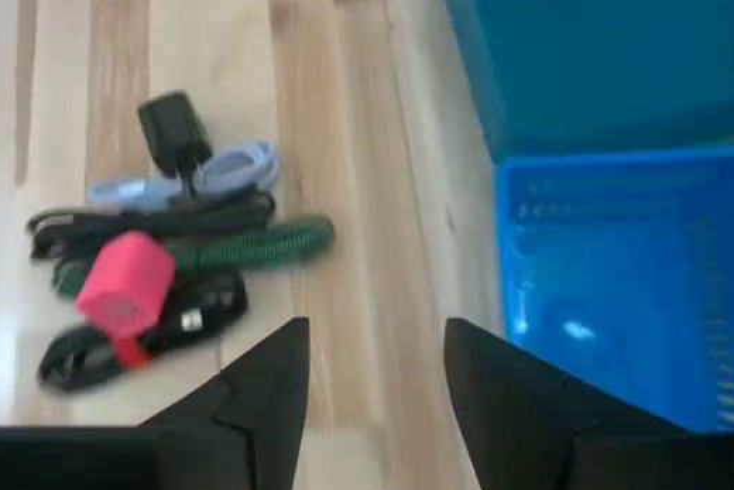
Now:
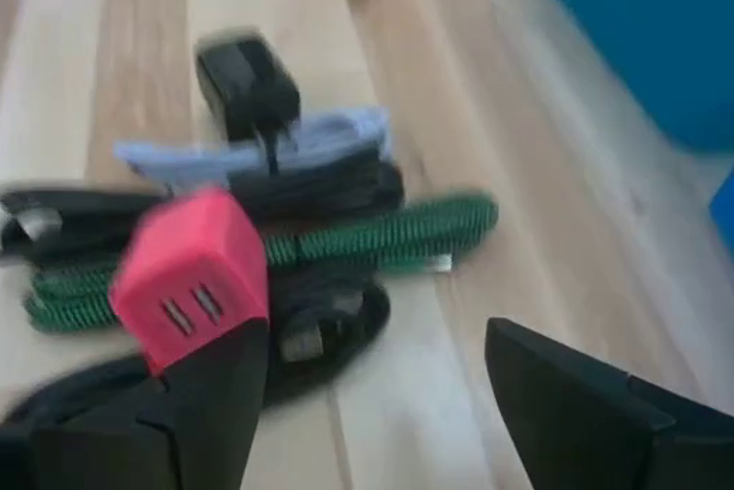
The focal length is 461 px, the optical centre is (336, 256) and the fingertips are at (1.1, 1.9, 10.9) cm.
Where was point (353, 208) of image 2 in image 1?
[237, 226]
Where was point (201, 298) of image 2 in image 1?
[120, 307]
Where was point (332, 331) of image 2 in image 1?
[208, 315]
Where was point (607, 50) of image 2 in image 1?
[469, 76]
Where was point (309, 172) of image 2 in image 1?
[211, 202]
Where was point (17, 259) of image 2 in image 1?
[45, 260]
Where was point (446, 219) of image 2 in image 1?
[294, 237]
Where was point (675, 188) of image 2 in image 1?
[485, 208]
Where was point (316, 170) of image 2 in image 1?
[215, 200]
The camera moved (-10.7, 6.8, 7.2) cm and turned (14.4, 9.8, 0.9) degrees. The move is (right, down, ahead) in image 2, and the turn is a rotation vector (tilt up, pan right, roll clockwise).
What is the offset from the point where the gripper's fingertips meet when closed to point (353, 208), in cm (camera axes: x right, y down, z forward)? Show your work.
Match in image 1: (237, 226)
Lens distortion: small
Without the rotation = (237, 226) rotated by (-14.4, -9.8, -0.9) degrees = (148, 347)
Disparity in x = 148 - 353 = -205 px
Pixels from centre = 148 - 336 = -188 px
Depth = (focal length * move right - pixels from centre * move ahead) / disparity = (461 * (-10.7) - (-188) * 7.2) / (-205) = (-4932.7 - (-1353.6)) / (-205) = -3579.1 / (-205) = 17.5 cm
Right of the camera = (x - centre x) * depth / focal length = (353 - 336) * 17.5 / 461 = 0.6 cm
Down from the camera = (y - centre y) * depth / focal length = (208 - 256) * 17.5 / 461 = -1.8 cm
From the fingertips = (right, down, depth) - fingertips = (0.6, -1.8, 17.5) - (1.1, 1.9, 10.9) = (-0.5, -3.7, 6.6) cm
Would the fingertips close on that exact spot? no
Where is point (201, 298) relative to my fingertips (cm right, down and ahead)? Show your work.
Match in image 1: (120, 307)
Lens distortion: small
Without the rotation = (120, 307) rotated by (-14.4, -9.8, -0.9) degrees = (-4, 448)
Disparity in x = -4 - 201 = -205 px
Pixels from centre = -4 - 336 = -340 px
Depth = (focal length * move right - pixels from centre * move ahead) / disparity = (461 * (-10.7) - (-340) * 7.2) / (-205) = (-4932.7 - (-2448)) / (-205) = -2484.7 / (-205) = 12.1 cm
Right of the camera = (x - centre x) * depth / focal length = (201 - 336) * 12.1 / 461 = -3.5 cm
Down from the camera = (y - centre y) * depth / focal length = (298 - 256) * 12.1 / 461 = 1.1 cm
From the fingertips = (right, down, depth) - fingertips = (-3.5, 1.1, 12.1) - (1.1, 1.9, 10.9) = (-4.6, -0.8, 1.2) cm
Would the fingertips close on that exact spot? maybe
